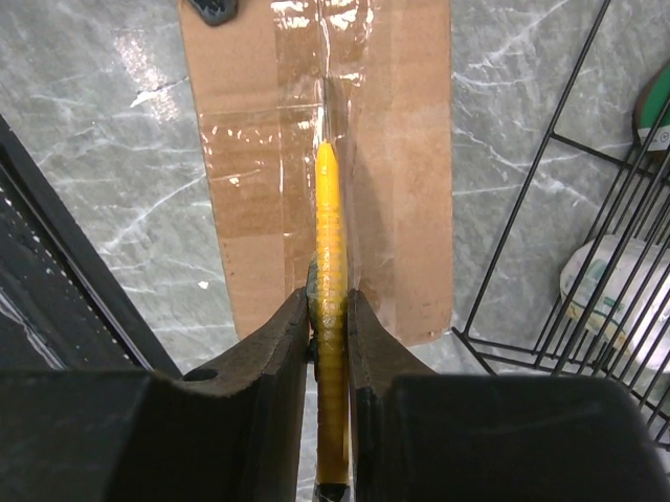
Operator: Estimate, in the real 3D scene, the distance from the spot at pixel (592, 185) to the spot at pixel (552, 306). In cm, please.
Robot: The direct distance between the spot at pixel (592, 185) and the spot at pixel (552, 306) works out to 13.7 cm.
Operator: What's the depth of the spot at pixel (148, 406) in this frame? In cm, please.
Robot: The distance from the camera to the spot at pixel (148, 406) comes out to 3.3 cm.
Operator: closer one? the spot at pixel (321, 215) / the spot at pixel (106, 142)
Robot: Between the spot at pixel (321, 215) and the spot at pixel (106, 142), the one that comes first in depth is the spot at pixel (321, 215).
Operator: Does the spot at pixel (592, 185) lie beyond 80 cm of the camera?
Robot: No.
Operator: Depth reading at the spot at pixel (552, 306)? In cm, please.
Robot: The estimated depth of the spot at pixel (552, 306) from the camera is 45.5 cm.
